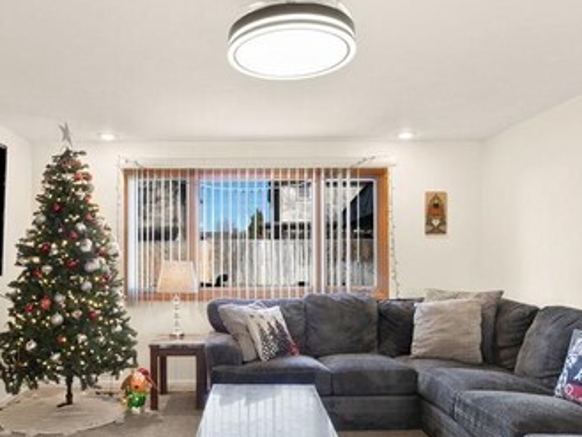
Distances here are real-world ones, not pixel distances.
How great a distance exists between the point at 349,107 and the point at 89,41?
2.05m

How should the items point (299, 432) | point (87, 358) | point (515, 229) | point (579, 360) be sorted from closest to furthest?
point (299, 432) < point (579, 360) < point (87, 358) < point (515, 229)

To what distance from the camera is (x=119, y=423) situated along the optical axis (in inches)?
146

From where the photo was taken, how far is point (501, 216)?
5065mm

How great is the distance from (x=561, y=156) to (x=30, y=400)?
15.6ft

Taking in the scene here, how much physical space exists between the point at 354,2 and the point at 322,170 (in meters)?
2.82

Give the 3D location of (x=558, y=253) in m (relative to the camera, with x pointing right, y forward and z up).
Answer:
(2.02, 4.19, -0.29)

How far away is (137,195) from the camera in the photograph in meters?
5.07

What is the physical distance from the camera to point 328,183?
5243 millimetres

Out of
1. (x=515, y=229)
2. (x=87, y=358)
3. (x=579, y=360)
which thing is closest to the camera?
(x=579, y=360)

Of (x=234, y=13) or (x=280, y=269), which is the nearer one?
(x=234, y=13)

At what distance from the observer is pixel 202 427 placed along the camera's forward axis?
2.39 meters

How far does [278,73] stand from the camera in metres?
2.30

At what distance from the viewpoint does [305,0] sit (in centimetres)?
195

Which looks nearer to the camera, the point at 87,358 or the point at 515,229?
the point at 87,358

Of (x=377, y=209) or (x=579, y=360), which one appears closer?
(x=579, y=360)

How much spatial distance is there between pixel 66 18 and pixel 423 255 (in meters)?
3.96

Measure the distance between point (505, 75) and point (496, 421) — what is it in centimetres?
213

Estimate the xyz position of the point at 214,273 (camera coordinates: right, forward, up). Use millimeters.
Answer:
(-768, 5059, -551)

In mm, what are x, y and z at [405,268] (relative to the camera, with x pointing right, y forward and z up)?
(1121, 5296, -510)

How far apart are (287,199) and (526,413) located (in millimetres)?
3059

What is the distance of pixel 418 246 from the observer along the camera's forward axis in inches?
210

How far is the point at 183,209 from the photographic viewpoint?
5.12 meters
